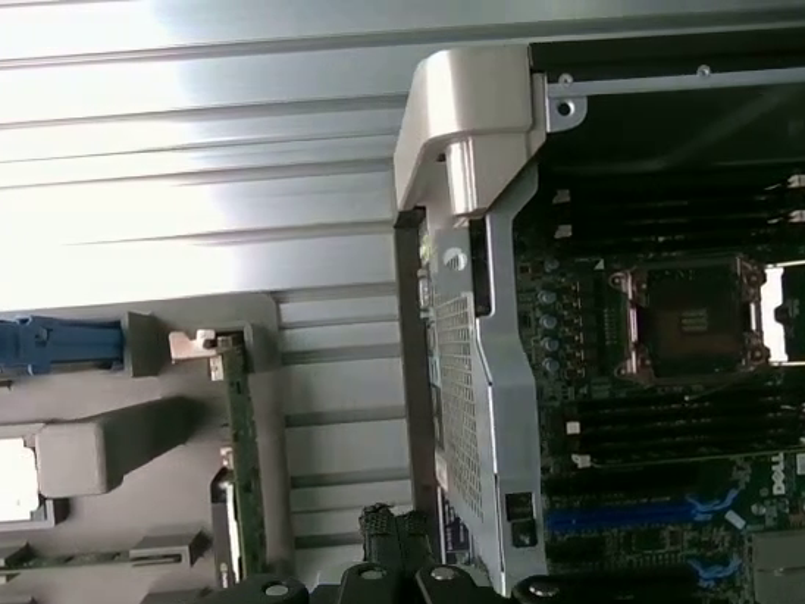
Suppose a toy car drives from the CPU socket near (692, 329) straight to the photo's right side. Does it have to cross the middle of the photo?
no
If you faced the camera, which of your ears, left or right, would be nearer to the CPU socket?
left
